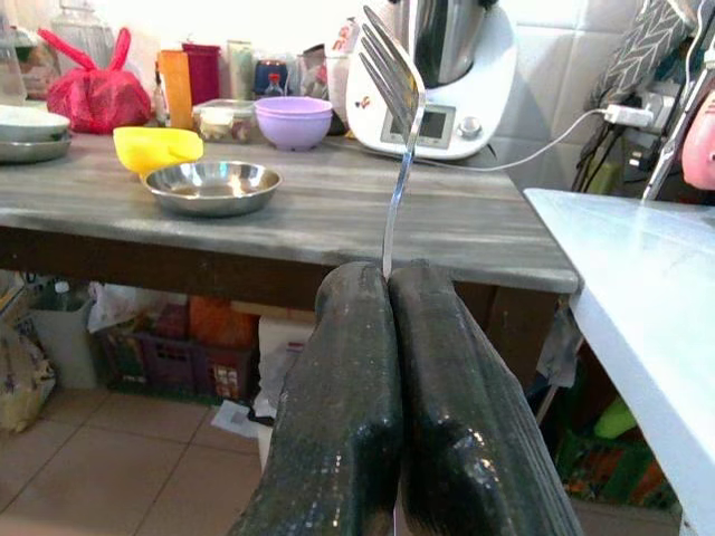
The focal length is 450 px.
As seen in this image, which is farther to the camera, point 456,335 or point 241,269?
point 241,269

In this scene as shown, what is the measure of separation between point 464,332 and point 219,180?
564 millimetres

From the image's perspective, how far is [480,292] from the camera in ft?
1.48

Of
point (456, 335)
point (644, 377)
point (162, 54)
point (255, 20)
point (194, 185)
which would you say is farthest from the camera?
point (255, 20)

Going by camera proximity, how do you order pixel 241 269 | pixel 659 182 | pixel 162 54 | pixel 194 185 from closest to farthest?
pixel 241 269 < pixel 194 185 < pixel 659 182 < pixel 162 54

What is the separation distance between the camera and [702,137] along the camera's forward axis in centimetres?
60.8

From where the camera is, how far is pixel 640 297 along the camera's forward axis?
0.40 meters

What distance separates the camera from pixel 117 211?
496 mm

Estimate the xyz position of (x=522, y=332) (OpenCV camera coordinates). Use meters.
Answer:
(0.172, 0.074, 0.472)

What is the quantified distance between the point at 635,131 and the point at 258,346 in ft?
3.02

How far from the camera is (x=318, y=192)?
0.60 metres

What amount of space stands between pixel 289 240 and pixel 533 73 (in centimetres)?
79.8

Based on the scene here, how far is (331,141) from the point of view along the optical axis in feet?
2.95

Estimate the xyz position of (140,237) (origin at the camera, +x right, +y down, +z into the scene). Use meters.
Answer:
(-0.225, -0.025, 0.468)

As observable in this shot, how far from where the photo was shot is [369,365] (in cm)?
6.2

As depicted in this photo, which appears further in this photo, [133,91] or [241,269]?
[133,91]

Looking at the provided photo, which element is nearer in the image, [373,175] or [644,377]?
[644,377]

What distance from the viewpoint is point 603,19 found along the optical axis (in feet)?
3.06

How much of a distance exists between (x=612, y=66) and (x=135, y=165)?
825 millimetres

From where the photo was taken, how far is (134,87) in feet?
2.82

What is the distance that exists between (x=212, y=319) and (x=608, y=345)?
3.070 feet

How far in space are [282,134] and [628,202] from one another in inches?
22.53

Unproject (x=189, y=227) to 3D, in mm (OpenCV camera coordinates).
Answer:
(-175, -36, 471)
